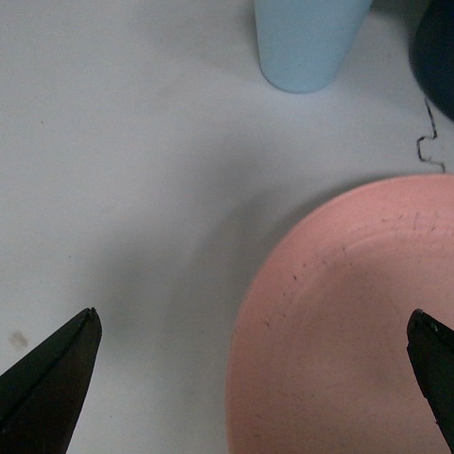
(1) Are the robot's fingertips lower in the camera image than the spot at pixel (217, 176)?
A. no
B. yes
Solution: B
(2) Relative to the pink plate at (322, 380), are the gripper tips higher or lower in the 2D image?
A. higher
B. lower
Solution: A
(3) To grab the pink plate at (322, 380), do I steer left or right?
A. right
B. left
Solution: A
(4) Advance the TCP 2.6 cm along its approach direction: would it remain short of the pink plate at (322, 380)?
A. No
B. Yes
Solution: B
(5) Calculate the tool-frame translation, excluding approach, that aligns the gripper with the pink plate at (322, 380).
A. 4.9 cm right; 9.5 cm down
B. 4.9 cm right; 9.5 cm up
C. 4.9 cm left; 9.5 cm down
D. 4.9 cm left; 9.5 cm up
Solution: A
